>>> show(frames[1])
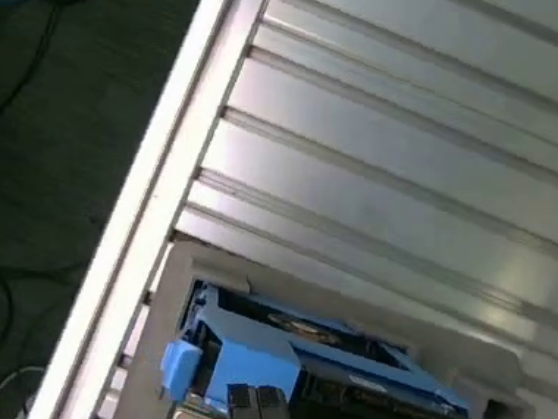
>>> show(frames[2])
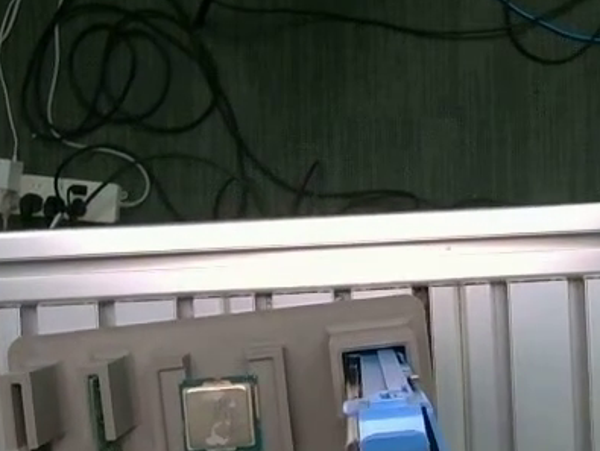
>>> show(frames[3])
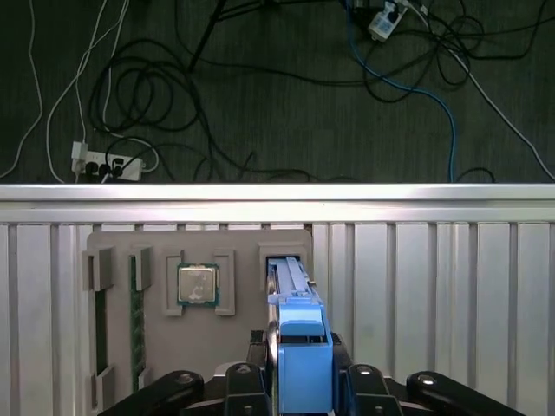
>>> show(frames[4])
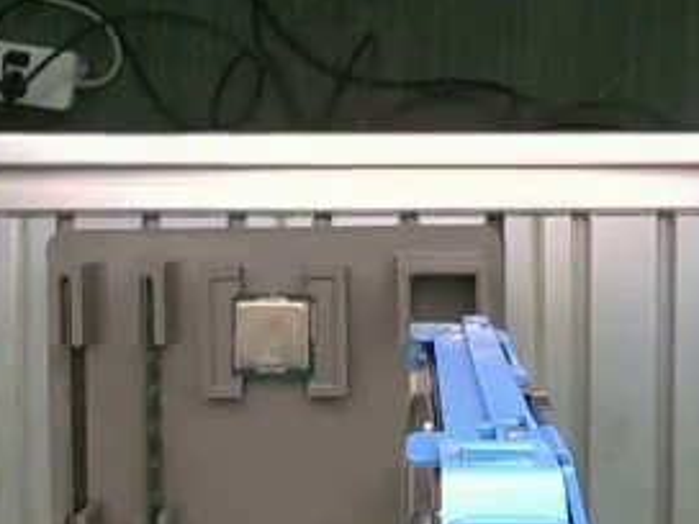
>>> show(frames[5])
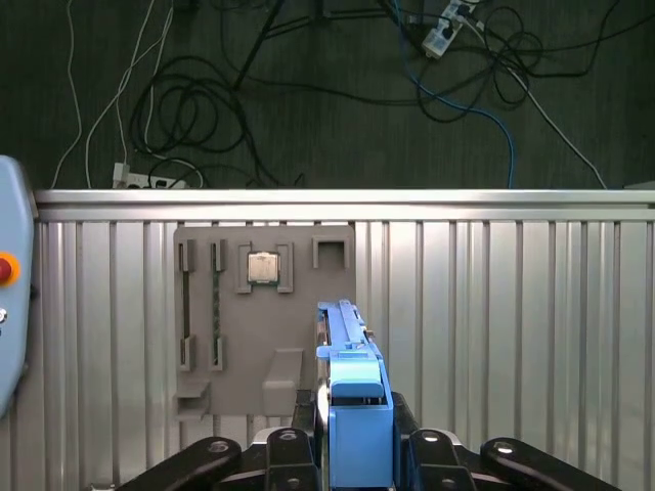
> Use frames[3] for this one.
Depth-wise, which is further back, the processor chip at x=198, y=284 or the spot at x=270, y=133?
Of the processor chip at x=198, y=284 and the spot at x=270, y=133, the more remote from the camera is the spot at x=270, y=133.
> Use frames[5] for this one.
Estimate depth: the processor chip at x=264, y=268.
Measured from the camera, the processor chip at x=264, y=268 is 45.4 centimeters away.
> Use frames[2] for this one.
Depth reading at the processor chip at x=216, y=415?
The z-distance from the camera to the processor chip at x=216, y=415 is 28.6 centimeters.
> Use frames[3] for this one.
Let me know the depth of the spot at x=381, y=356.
Along the camera's viewing axis, the spot at x=381, y=356 is 32.9 centimeters out.
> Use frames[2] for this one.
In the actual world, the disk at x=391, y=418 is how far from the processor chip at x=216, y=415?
The disk at x=391, y=418 and the processor chip at x=216, y=415 sit about 15.2 centimeters from each other.
